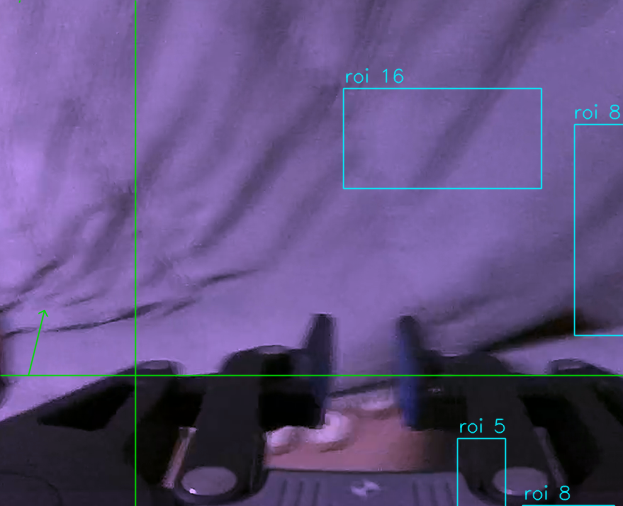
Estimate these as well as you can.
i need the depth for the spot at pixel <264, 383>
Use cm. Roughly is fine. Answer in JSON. {"value_cm": 9}
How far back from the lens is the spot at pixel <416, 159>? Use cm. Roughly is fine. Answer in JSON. {"value_cm": 18}
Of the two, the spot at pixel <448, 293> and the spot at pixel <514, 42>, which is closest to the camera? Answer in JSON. {"value": "spot at pixel <514, 42>"}
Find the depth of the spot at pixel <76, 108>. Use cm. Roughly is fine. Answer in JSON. {"value_cm": 26}
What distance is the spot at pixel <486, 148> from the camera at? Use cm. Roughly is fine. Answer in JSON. {"value_cm": 16}
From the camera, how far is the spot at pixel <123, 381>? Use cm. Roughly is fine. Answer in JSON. {"value_cm": 9}
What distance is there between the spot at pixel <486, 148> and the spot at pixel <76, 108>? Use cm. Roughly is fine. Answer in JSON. {"value_cm": 21}
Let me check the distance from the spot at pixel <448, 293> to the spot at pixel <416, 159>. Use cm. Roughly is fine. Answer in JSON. {"value_cm": 5}
